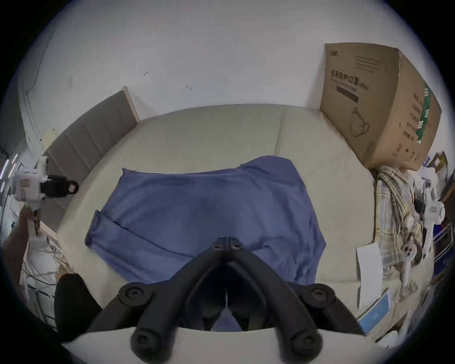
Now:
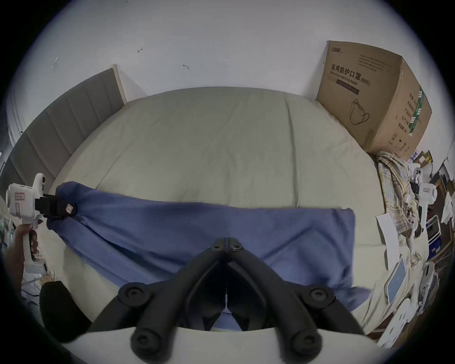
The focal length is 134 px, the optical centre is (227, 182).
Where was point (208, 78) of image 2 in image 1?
[210, 97]
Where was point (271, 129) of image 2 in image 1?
[254, 154]
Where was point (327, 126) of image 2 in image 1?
[322, 142]
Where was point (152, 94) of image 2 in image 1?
[162, 113]
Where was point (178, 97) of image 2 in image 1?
[182, 118]
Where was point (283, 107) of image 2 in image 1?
[277, 125]
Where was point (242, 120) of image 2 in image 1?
[230, 145]
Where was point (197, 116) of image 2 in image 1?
[192, 142]
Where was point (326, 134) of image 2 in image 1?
[317, 153]
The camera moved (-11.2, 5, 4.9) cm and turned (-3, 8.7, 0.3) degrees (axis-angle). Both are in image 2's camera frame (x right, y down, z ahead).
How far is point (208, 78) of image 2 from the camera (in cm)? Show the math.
Same point in image 1: (210, 97)
Lens distortion: too large to triangulate
Depth by eye ≈ 71.4 cm
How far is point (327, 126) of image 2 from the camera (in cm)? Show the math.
Same point in image 1: (322, 142)
Lens distortion: too large to triangulate
Depth by eye ≈ 43.8 cm
